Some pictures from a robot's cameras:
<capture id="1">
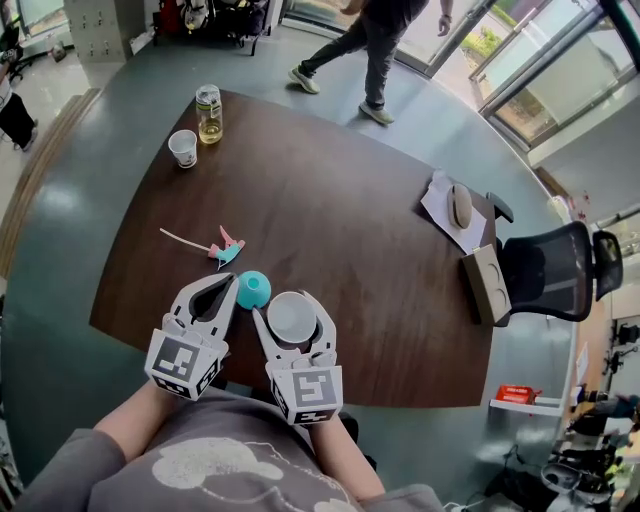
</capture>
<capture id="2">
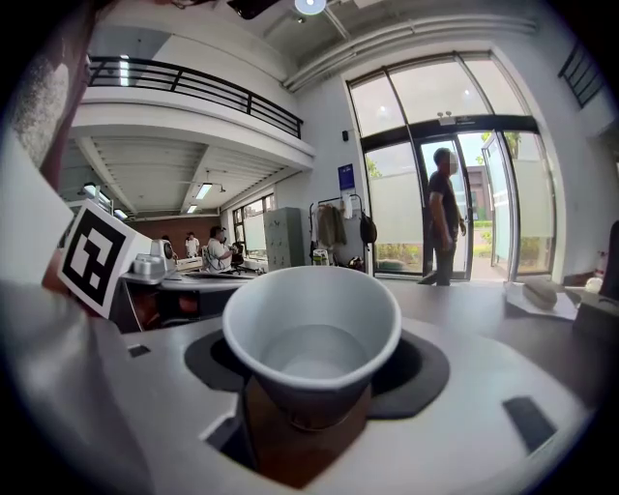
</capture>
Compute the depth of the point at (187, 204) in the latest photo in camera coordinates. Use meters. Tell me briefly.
The point at (187, 204) in the latest photo sits about 4.15 m away.

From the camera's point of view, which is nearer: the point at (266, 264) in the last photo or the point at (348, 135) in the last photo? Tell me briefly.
The point at (348, 135) in the last photo sits closer.

